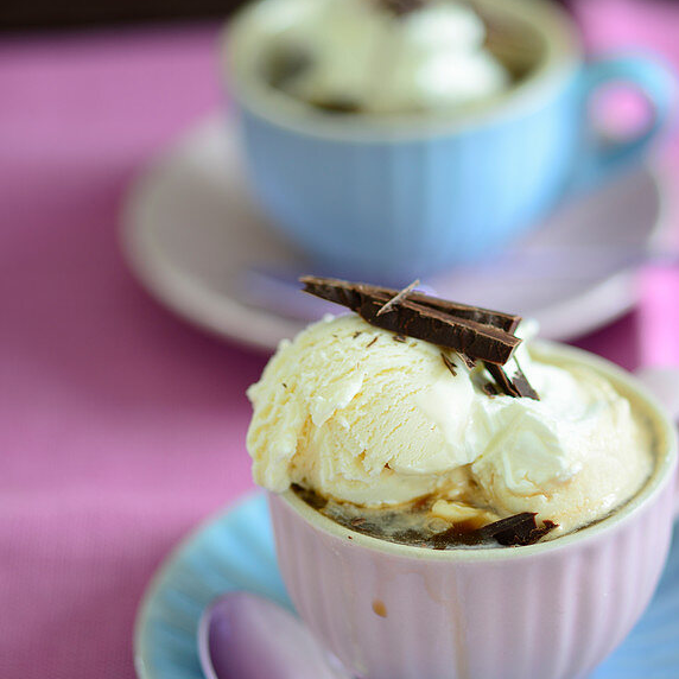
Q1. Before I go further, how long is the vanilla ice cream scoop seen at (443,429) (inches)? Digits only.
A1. 3.1

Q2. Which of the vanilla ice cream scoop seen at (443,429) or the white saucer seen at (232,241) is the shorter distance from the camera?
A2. vanilla ice cream scoop

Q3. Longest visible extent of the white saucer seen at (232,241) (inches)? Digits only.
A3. 6.8

